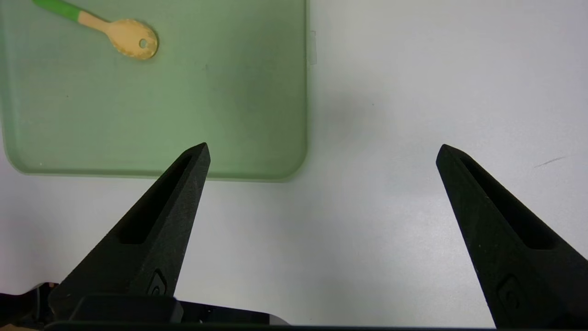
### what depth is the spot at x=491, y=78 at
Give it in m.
0.247

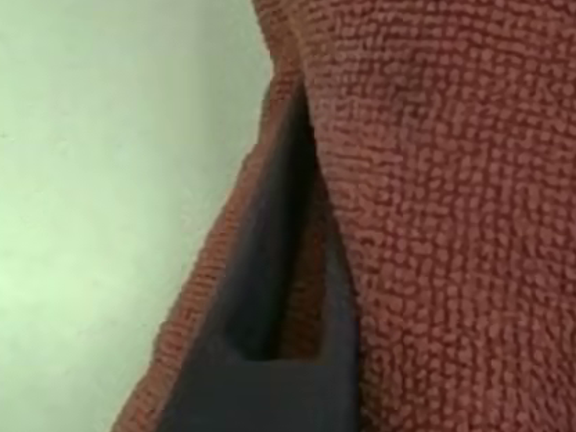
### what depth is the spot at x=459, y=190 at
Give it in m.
0.077

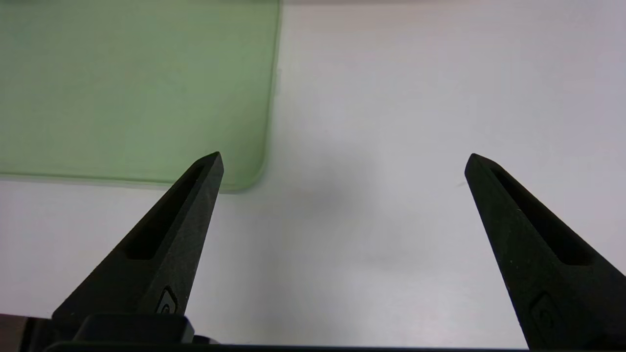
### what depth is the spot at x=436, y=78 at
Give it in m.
0.339

